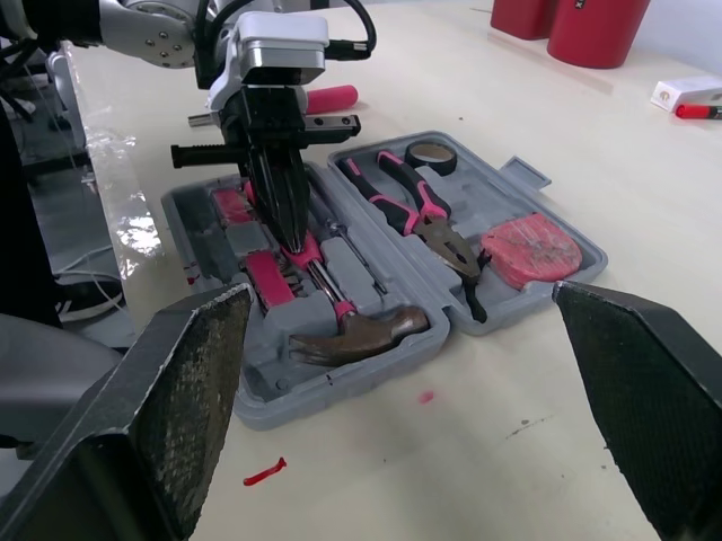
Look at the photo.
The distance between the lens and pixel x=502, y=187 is 13.4 inches.
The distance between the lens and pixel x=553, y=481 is 8.1 inches.
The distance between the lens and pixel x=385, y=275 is 10.5 inches.
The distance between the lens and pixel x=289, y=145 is 11.1 inches.
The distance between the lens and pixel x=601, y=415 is 3.3 inches.
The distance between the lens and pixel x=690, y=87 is 19.5 inches.
